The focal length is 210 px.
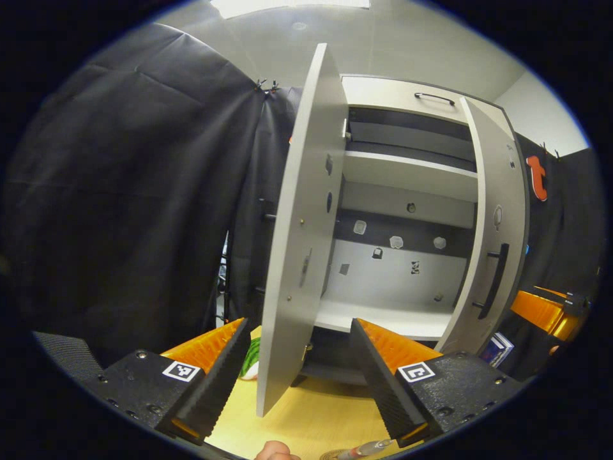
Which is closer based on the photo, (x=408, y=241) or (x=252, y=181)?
(x=408, y=241)

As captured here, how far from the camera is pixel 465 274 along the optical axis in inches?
20.97

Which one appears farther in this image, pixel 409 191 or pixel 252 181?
pixel 252 181

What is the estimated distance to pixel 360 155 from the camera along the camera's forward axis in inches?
17.68

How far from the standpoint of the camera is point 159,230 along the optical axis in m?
0.504

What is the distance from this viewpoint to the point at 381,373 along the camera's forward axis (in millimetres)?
69

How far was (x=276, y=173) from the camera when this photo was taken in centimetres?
88.9

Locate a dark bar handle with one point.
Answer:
(496, 282)

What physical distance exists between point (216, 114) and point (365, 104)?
0.561 meters

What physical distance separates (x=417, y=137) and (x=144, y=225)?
0.887 m

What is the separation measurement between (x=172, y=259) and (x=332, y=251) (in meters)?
0.551

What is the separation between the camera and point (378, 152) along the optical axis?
668 mm

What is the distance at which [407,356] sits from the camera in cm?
7.9

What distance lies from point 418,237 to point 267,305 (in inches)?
23.80

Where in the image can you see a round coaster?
(334, 455)

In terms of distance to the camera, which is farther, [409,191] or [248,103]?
[248,103]

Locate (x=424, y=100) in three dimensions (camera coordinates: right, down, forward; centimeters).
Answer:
(30.7, -38.0, 35.7)

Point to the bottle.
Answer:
[366,449]

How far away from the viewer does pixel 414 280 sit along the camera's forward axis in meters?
0.608

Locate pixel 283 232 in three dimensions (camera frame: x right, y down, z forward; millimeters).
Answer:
(-20, 3, 177)

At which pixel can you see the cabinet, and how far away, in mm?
[398,268], 630 mm
